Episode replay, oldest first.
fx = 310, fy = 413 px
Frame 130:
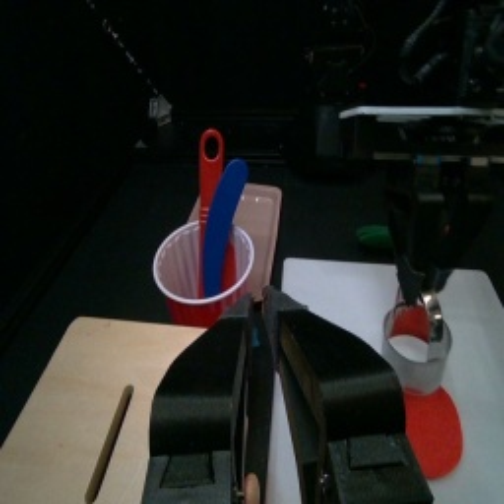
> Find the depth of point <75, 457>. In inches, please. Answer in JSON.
{"answer_in": 7.3}
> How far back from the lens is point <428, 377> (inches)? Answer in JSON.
{"answer_in": 10.6}
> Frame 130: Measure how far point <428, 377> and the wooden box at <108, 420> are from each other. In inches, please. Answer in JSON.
{"answer_in": 10.2}
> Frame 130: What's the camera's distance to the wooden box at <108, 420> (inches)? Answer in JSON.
{"answer_in": 7.8}
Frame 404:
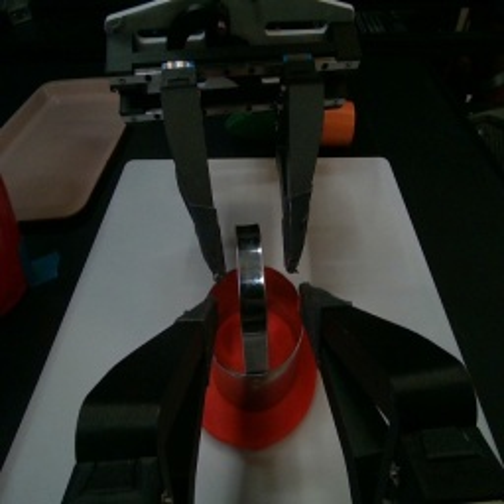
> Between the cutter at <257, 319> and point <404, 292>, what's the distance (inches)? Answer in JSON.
{"answer_in": 5.1}
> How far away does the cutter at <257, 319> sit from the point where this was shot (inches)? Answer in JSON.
{"answer_in": 5.4}
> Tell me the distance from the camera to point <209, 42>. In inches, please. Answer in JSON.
{"answer_in": 6.3}
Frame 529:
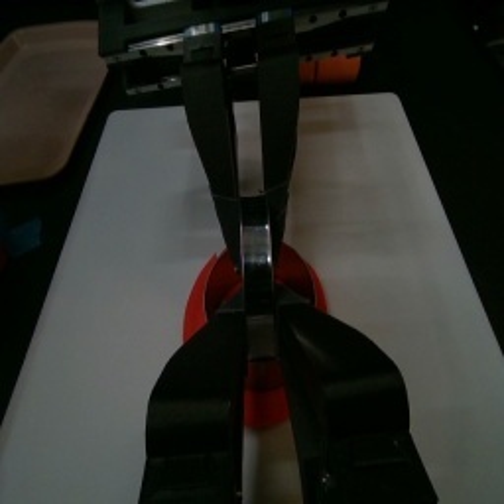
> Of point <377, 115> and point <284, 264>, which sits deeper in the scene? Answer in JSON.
{"answer": "point <377, 115>"}
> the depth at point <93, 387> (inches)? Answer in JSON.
{"answer_in": 6.1}
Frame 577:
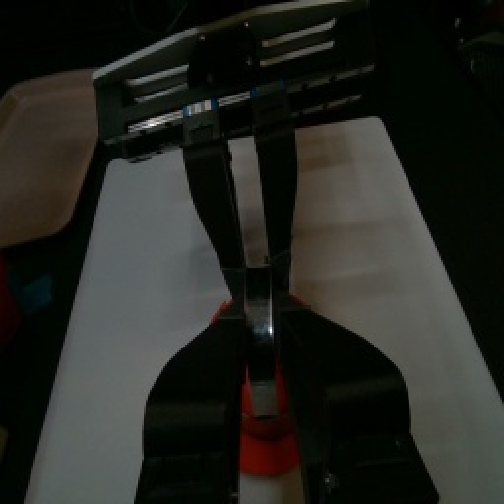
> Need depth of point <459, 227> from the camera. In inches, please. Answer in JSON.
{"answer_in": 8.9}
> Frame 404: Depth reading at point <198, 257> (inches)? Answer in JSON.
{"answer_in": 9.4}
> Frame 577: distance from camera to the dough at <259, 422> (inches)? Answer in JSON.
{"answer_in": 6.0}
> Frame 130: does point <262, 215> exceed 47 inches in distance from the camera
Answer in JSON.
{"answer": false}
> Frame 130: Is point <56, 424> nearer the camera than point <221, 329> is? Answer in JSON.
{"answer": false}
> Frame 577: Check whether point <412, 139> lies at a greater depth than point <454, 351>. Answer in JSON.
{"answer": true}
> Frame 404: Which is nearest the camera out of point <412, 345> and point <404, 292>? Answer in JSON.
{"answer": "point <412, 345>"}
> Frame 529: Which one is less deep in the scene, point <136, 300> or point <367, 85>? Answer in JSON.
{"answer": "point <136, 300>"}
